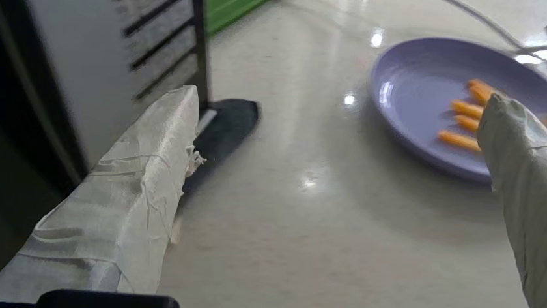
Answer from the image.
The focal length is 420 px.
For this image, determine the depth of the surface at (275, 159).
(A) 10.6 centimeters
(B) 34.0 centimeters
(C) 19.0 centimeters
(B) 34.0 centimeters
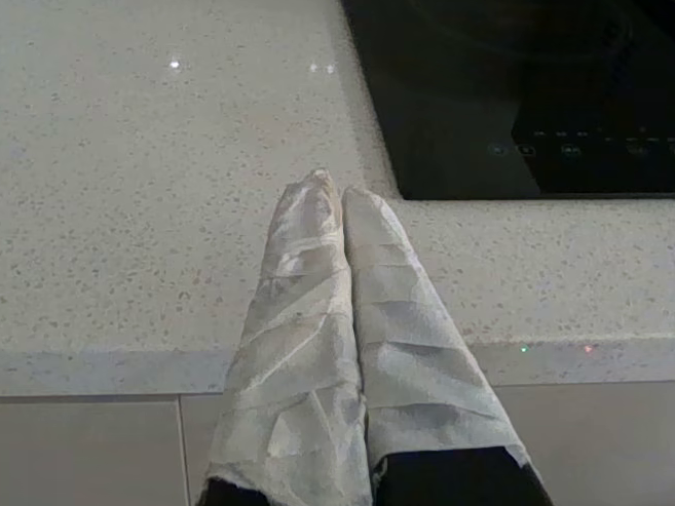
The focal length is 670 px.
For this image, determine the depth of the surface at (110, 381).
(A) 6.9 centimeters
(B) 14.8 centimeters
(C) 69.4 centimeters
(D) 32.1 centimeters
(D) 32.1 centimeters
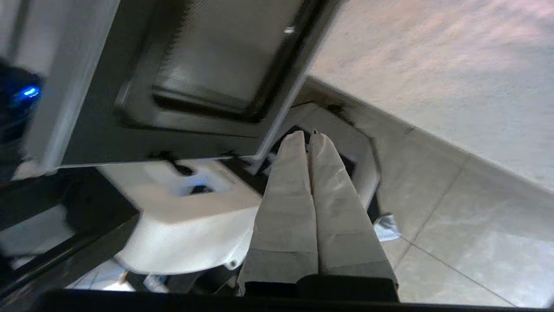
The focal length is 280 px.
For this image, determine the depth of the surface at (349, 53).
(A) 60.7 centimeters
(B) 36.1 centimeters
(B) 36.1 centimeters
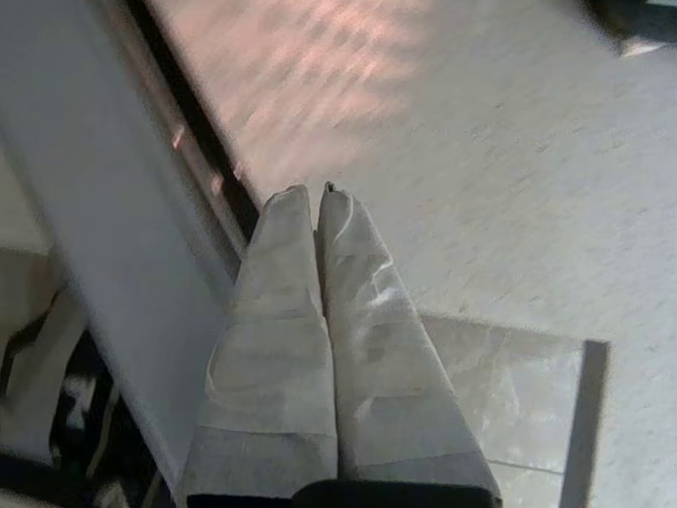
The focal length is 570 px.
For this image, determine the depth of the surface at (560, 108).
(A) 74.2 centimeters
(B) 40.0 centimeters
(B) 40.0 centimeters
